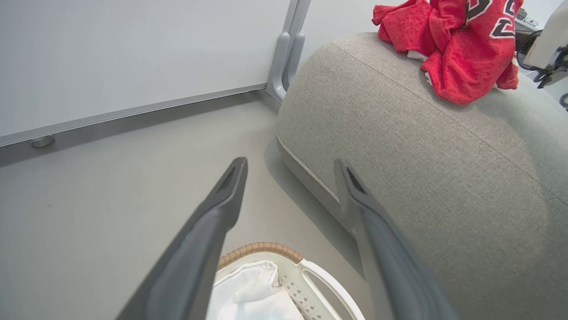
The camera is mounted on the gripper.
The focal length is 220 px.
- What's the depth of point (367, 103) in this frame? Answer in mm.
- 313 millimetres
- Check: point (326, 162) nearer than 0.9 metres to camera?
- yep
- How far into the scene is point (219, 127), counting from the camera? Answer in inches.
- 23.5 inches
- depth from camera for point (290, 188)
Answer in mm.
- 526 millimetres
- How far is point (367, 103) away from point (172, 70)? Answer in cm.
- 40.9 centimetres
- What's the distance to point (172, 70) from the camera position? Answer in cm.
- 46.3 centimetres
